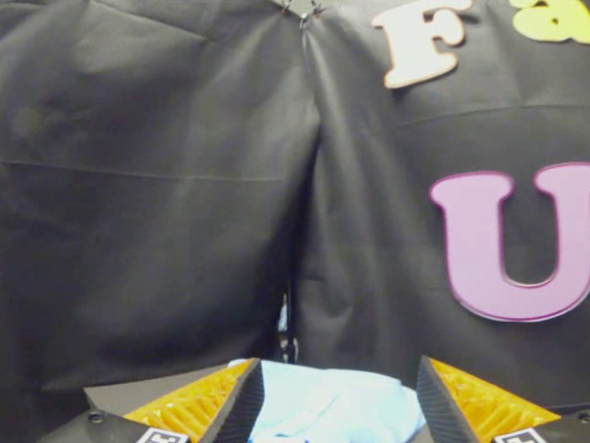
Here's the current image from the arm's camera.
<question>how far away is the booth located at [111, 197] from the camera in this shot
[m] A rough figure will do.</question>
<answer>0.40m</answer>
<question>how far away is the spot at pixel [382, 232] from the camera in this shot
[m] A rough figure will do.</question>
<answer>0.60m</answer>
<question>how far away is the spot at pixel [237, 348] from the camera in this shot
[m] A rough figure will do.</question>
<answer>0.50m</answer>
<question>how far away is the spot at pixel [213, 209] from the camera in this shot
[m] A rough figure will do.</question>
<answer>0.50m</answer>
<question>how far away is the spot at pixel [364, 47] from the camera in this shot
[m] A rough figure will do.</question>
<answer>0.69m</answer>
